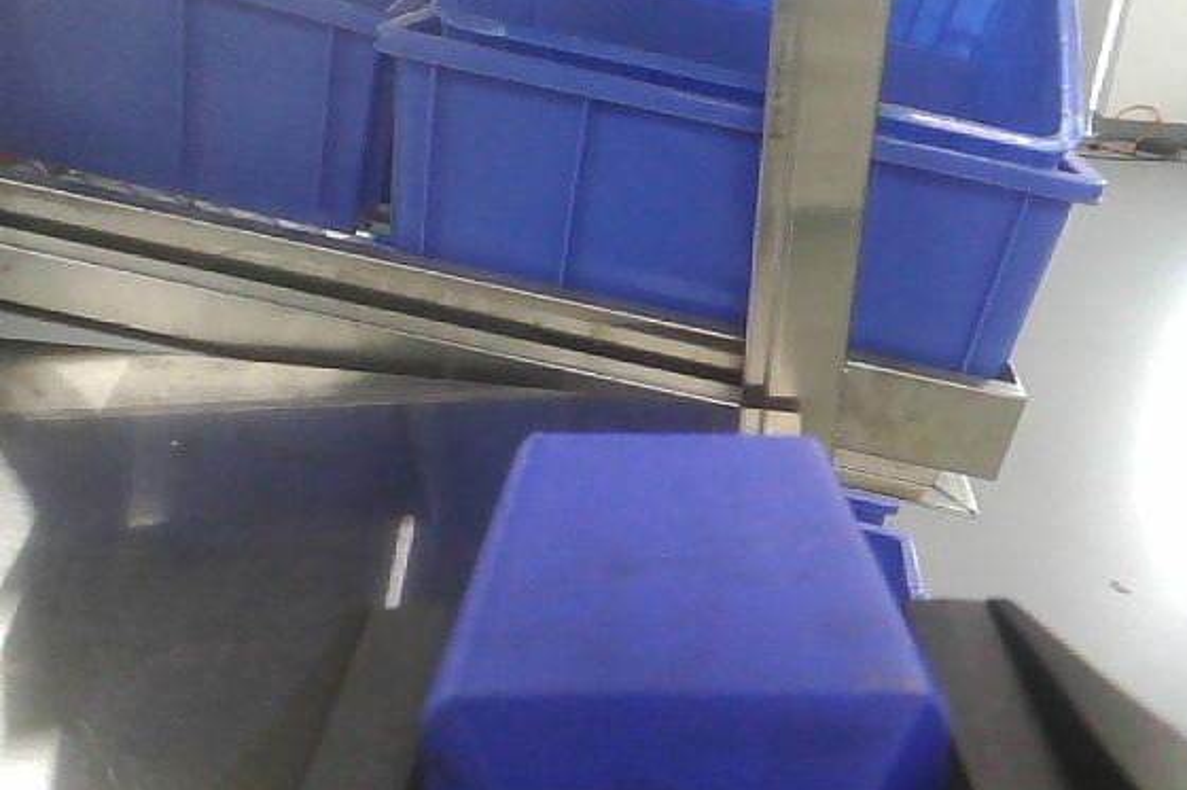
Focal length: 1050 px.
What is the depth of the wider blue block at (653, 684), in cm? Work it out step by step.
True span ≈ 3.7 cm
Edge pixels: (435, 684), (931, 684)
Apparent span = 931 − 435 = 496 px
Distance from the camera = focal length × true span ÷ apparent span = 1050 × 3.7 ÷ 496 = 7.8 cm
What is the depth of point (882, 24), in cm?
57.3
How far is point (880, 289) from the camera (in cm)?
72.0
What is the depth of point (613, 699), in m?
0.076
